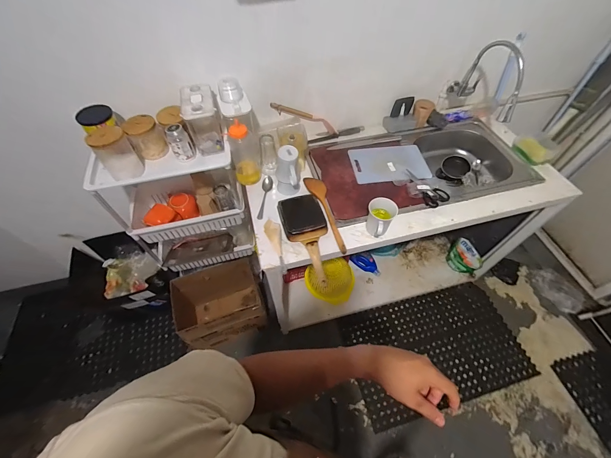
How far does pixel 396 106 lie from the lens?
45.43 inches

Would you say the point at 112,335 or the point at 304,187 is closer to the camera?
the point at 304,187

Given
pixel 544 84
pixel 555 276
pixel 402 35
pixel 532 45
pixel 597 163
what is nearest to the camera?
pixel 402 35

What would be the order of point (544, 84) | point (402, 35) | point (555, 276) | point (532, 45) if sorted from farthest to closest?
point (555, 276) > point (544, 84) > point (532, 45) > point (402, 35)

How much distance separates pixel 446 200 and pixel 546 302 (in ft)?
3.670

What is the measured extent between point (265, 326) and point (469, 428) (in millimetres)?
1038

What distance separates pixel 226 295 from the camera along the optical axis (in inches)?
60.38

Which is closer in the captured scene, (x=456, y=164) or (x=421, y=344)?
(x=456, y=164)

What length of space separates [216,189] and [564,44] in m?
1.588

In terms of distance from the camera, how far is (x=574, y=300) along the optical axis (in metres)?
1.475

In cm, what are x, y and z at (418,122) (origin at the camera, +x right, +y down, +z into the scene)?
(50.4, -47.5, 119.8)

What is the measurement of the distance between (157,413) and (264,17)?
960 millimetres

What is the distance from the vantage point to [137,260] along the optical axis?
143.1 cm

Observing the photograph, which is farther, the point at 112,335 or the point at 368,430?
the point at 112,335

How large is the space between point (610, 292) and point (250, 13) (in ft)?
7.035

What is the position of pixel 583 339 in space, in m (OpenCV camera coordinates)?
(1.464, 0.582, 1.417)

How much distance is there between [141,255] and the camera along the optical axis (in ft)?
4.667

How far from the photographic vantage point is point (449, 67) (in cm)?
109.1

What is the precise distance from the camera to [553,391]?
1.288 m

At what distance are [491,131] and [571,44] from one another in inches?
18.23

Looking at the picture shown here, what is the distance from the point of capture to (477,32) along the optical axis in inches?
40.30

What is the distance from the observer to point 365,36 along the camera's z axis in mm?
933

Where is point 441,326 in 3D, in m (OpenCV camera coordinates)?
(0.746, 0.532, 1.477)
